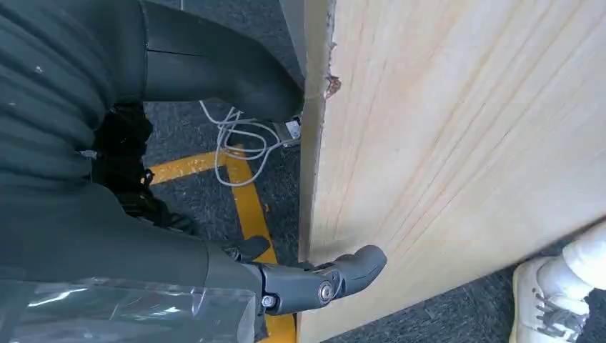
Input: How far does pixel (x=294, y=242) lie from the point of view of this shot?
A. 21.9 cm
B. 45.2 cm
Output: B
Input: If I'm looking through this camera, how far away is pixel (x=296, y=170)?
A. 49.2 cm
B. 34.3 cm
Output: A
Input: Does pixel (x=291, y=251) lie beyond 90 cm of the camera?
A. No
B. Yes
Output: A
